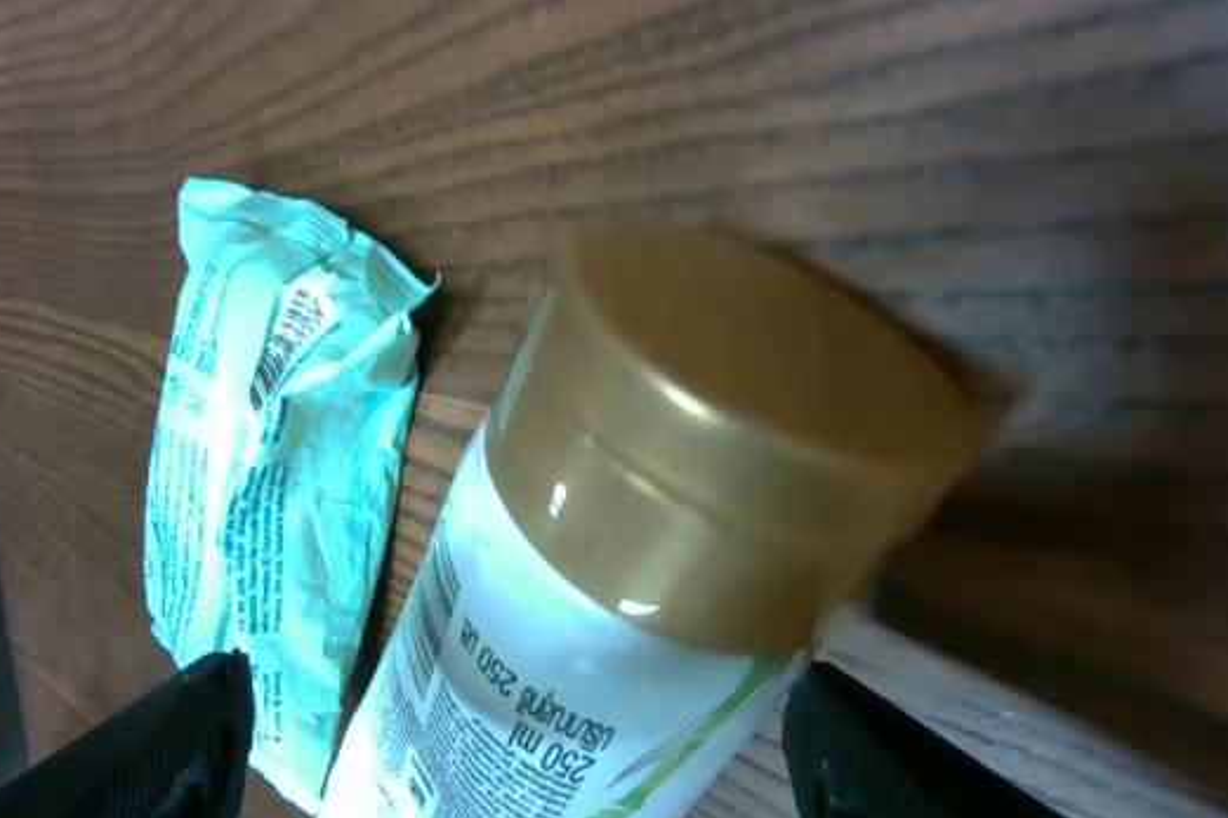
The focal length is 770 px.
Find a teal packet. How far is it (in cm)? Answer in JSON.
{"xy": [288, 387], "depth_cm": 14.1}
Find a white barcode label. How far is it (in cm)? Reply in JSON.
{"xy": [305, 314], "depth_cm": 13.9}
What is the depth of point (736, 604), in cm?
8.6
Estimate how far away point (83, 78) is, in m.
0.230
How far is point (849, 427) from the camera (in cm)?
8.2
